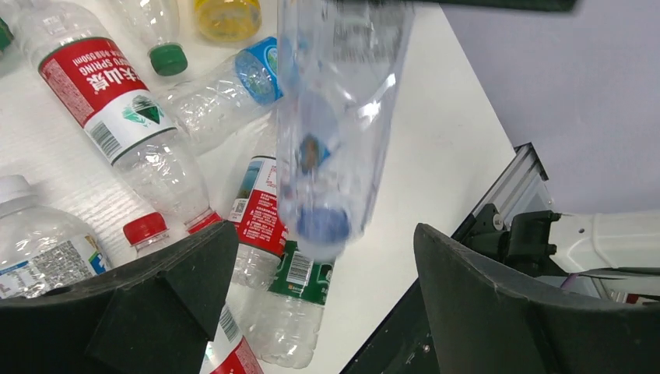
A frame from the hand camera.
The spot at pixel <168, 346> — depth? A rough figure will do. 4 inches.
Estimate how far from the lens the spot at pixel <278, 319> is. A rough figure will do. 13 inches.
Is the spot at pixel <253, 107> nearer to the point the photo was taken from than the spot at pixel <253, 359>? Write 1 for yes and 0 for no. 0
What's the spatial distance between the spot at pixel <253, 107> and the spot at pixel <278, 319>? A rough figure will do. 9 inches.
